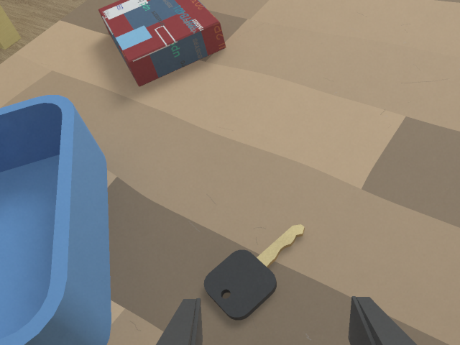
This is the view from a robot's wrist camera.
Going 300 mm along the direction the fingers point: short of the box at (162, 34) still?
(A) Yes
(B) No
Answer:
B
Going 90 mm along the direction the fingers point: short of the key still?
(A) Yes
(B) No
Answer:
B
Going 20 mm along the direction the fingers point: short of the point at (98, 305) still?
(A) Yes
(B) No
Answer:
A
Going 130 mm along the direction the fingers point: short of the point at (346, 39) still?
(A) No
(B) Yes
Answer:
B
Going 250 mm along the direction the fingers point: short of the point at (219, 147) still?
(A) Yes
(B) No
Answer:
B
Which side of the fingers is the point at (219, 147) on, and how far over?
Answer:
Left 19 mm
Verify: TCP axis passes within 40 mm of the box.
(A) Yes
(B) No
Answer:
B
